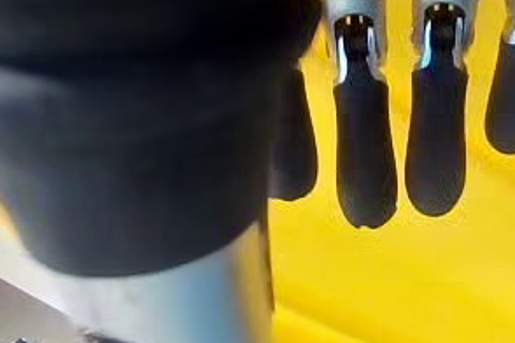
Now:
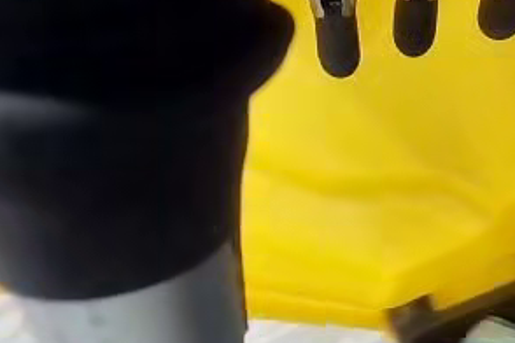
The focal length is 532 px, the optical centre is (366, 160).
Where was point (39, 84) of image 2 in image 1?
on the gripper
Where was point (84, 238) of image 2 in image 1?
on the gripper
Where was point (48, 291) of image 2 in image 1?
on the gripper
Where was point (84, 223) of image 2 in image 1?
on the gripper
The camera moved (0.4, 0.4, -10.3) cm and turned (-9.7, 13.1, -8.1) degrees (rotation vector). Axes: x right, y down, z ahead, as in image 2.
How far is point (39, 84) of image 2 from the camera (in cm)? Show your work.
Match in image 1: it moves with the camera, so can't triangulate
Depth ≈ 4.8 cm
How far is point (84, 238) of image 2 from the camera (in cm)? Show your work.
Match in image 1: it moves with the camera, so can't triangulate
Depth ≈ 5.7 cm
